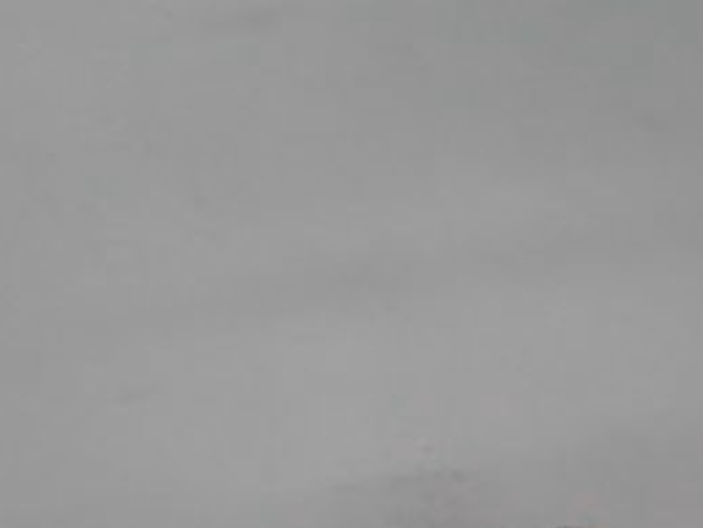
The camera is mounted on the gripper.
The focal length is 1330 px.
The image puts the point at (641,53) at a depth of 15.9 cm.
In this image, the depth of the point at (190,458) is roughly 18.0 cm.
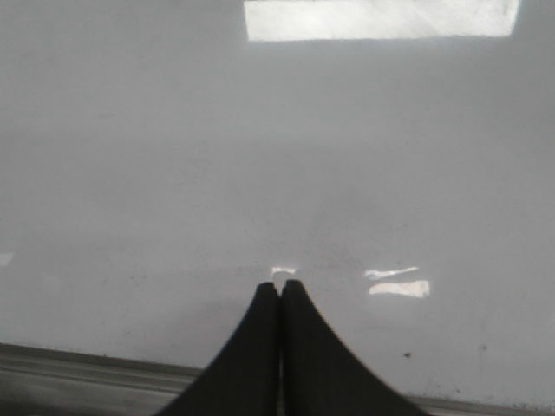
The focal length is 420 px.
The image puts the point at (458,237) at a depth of 15.0 cm.
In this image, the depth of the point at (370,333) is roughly 14.7 cm.
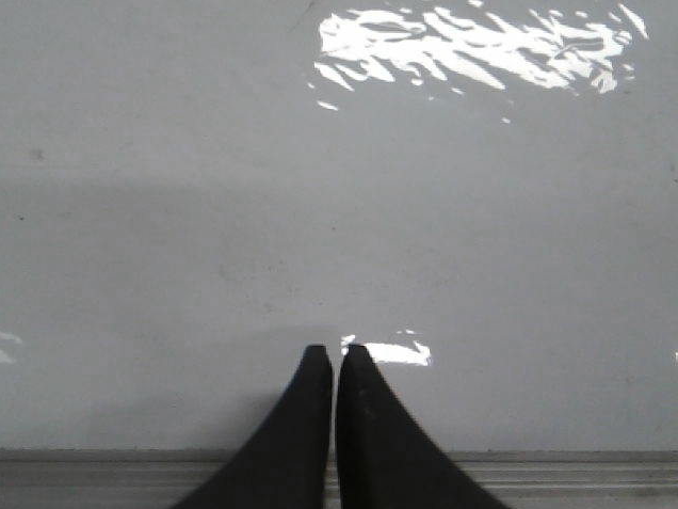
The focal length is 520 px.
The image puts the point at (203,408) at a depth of 15.4 cm.
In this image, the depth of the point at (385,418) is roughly 8.4 cm.
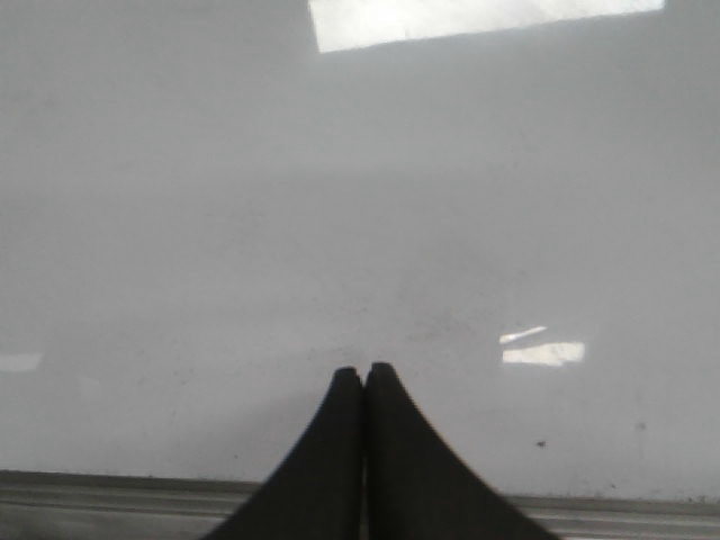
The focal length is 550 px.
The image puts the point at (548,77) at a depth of 15.1 cm.
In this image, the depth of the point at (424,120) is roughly 15.5 cm.
